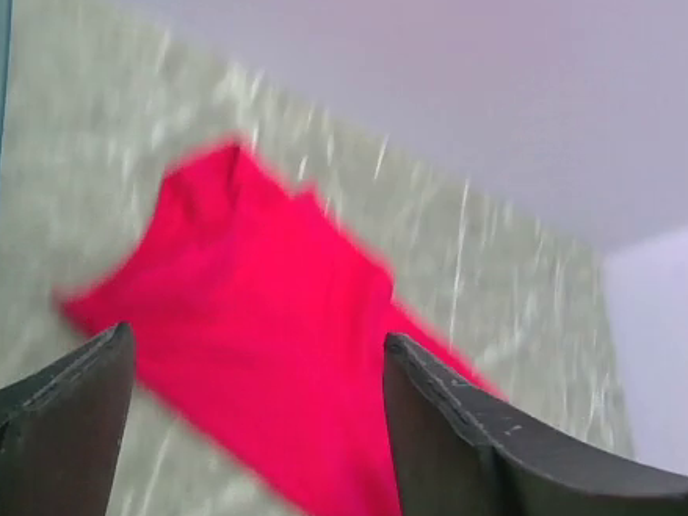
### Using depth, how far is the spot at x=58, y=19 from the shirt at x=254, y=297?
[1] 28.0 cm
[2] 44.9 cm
[1]

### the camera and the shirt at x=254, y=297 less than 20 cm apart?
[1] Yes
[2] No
[2]

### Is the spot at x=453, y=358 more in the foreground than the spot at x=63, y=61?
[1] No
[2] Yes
[1]

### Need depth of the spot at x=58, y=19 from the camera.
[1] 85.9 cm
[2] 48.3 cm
[2]

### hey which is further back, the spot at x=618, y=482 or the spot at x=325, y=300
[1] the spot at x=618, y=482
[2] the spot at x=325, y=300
[2]

